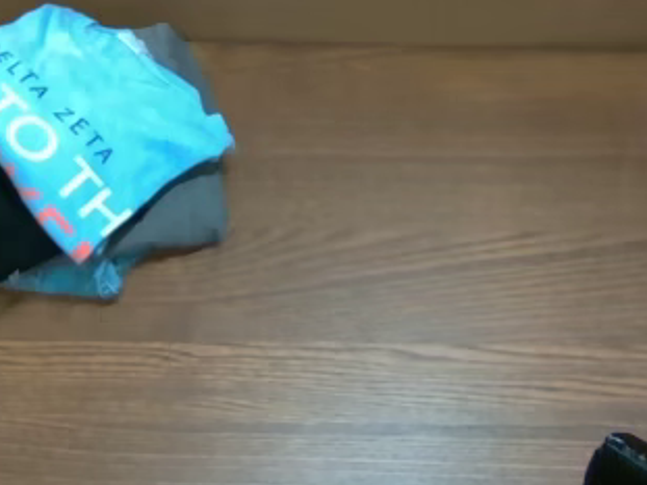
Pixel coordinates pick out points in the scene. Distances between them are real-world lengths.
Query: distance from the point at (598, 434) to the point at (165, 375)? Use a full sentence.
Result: As the crow flies, the point at (598, 434) to the point at (165, 375) is 14.7 inches.
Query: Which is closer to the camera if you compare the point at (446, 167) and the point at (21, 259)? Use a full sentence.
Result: Of the point at (446, 167) and the point at (21, 259), the shallower in depth is the point at (21, 259).
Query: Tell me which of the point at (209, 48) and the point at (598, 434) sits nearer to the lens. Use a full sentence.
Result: Of the point at (209, 48) and the point at (598, 434), the one in front from the camera's view is the point at (598, 434).
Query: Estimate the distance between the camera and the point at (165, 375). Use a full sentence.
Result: Measured from the camera, the point at (165, 375) is 23.0 inches away.
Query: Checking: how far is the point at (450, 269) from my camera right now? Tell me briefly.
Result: The point at (450, 269) is at a depth of 26.1 inches.
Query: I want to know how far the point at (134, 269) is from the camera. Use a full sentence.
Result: The point at (134, 269) has a depth from the camera of 24.8 inches.
